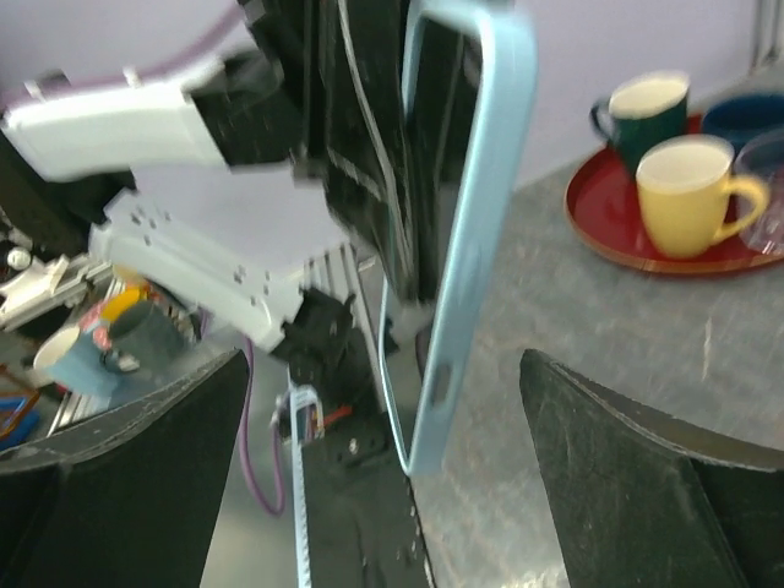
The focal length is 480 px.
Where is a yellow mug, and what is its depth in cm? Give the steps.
Position in the image: (687, 184)
Edges: (667, 140), (724, 239)
Span in the image = √((724 − 667)² + (239 − 140)²) = 114 px
Real span ≈ 11.8 cm
Depth = focal length × real span ÷ span in the image = 480 × 11.8 ÷ 114 = 49.7 cm
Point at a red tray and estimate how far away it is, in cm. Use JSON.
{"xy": [603, 207], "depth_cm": 62.9}
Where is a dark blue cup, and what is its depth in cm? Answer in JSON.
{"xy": [739, 119], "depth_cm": 53.9}
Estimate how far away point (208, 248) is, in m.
0.465
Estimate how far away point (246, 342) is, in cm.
75.0
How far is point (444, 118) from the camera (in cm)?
16.2
